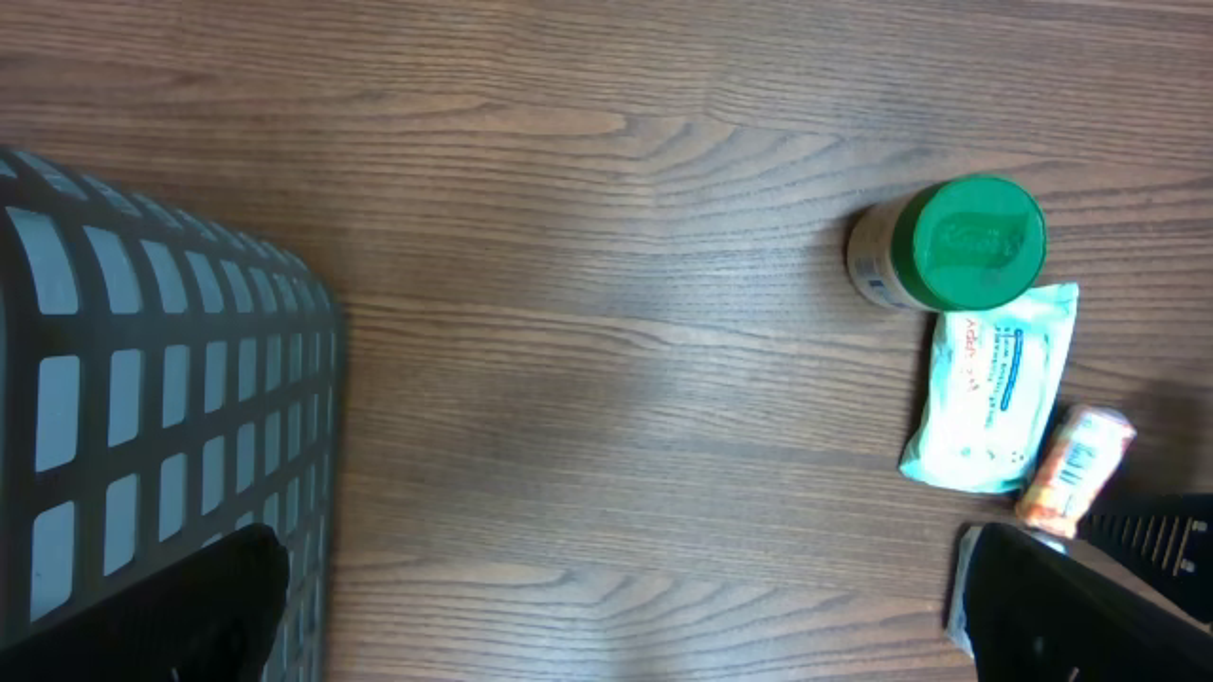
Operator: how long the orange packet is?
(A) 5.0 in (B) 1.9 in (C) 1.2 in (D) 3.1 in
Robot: D
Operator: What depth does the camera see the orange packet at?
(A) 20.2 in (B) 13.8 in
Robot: B
